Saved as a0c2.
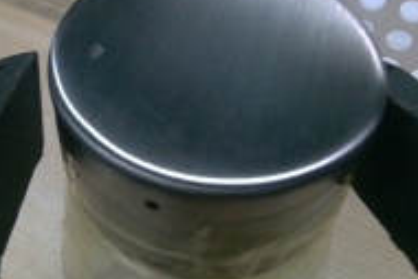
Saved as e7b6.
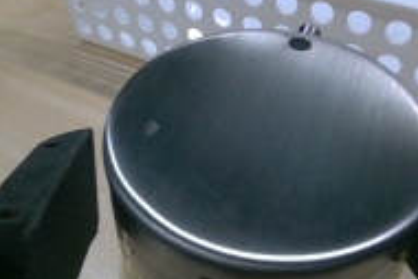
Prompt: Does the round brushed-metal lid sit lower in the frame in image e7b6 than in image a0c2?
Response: Yes.

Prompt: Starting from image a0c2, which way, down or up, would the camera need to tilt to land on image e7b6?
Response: Up.

